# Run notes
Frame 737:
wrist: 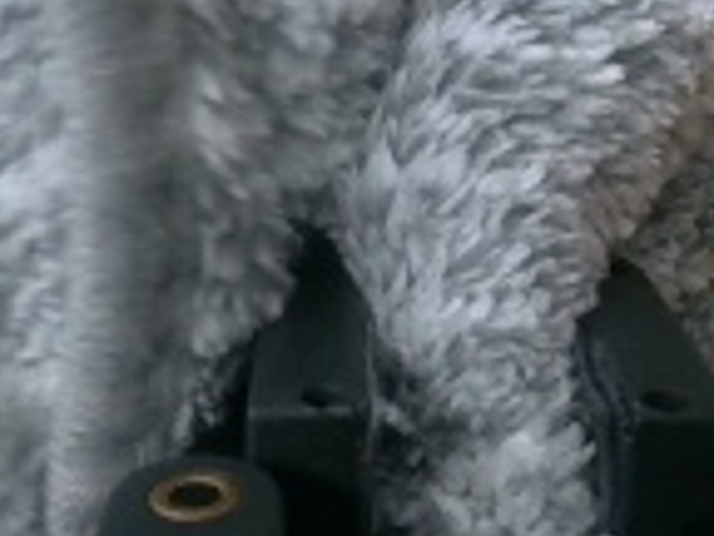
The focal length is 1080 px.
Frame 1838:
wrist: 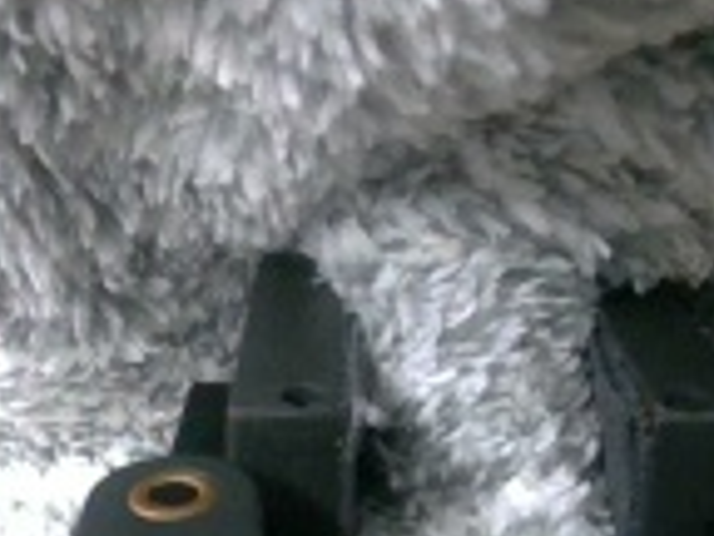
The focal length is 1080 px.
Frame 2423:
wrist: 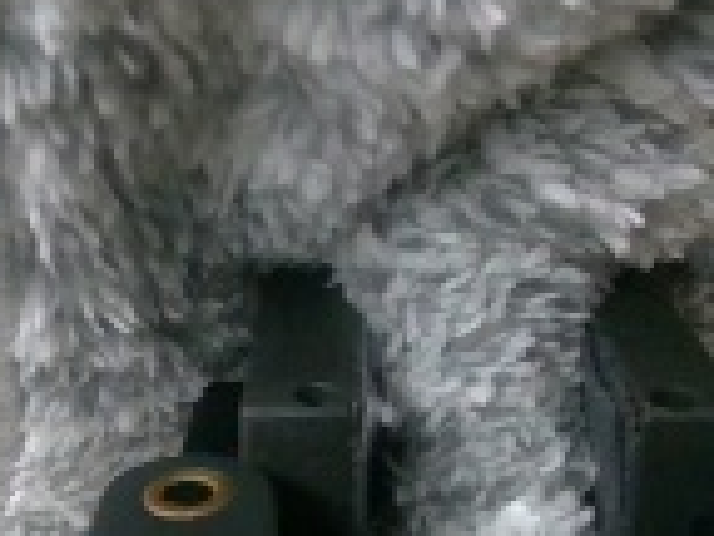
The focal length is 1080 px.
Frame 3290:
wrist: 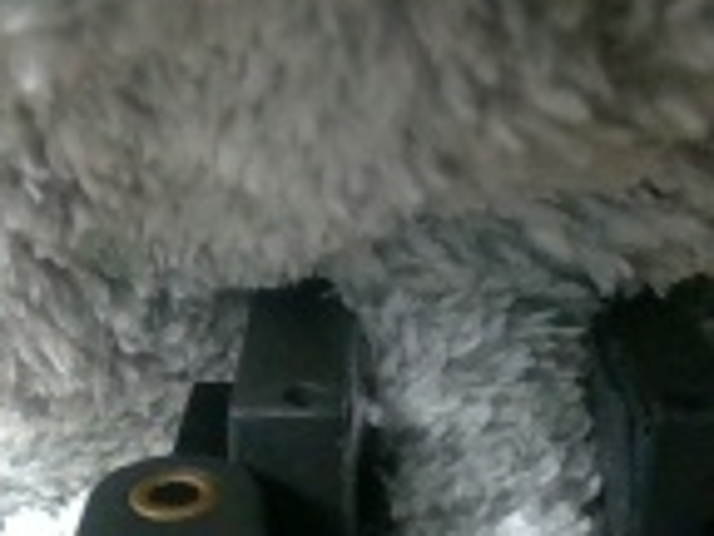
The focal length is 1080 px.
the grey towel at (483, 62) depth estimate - 7.6cm
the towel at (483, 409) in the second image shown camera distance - 8.6cm
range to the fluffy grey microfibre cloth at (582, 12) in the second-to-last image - 7.7cm
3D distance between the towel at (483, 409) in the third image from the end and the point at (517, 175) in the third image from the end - 1.9cm
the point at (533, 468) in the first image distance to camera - 8.2cm
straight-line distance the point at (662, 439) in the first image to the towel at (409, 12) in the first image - 4.1cm
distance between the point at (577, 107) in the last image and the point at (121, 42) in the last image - 3.3cm
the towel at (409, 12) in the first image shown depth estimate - 9.2cm
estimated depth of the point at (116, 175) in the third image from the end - 9.1cm
